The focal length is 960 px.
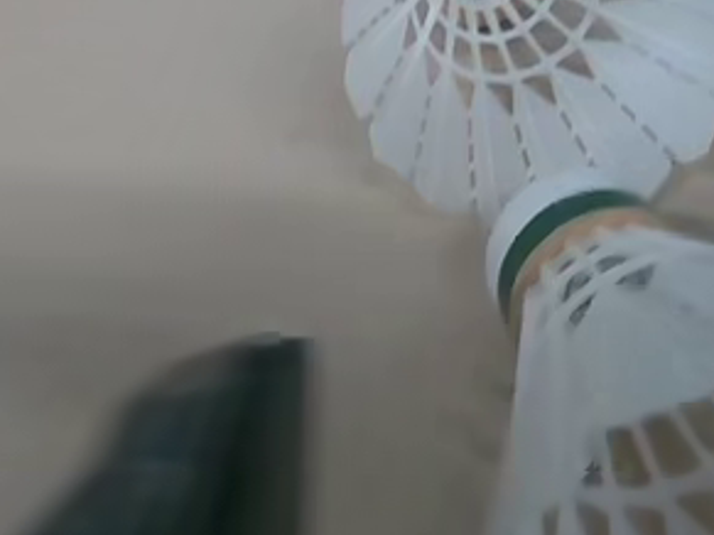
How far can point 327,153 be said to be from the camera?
0.620 feet

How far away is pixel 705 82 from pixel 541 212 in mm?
43

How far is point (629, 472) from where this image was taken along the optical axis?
10.8 centimetres

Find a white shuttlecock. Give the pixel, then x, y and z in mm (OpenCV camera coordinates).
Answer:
(707, 521), at (39, 28, 102)

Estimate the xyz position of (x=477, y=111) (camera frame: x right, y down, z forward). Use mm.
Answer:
(22, -28, 170)

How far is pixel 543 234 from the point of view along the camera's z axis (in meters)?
0.140

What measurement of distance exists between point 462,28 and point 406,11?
0.43 inches

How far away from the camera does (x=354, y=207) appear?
178mm

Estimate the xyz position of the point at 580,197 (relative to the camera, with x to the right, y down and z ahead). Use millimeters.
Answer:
(35, -11, 147)

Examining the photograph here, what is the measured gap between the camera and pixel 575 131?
0.548 ft

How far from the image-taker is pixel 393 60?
175 millimetres

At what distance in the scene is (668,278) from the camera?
123 mm

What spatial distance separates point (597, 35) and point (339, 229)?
0.058 metres

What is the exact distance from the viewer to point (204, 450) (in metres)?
0.071
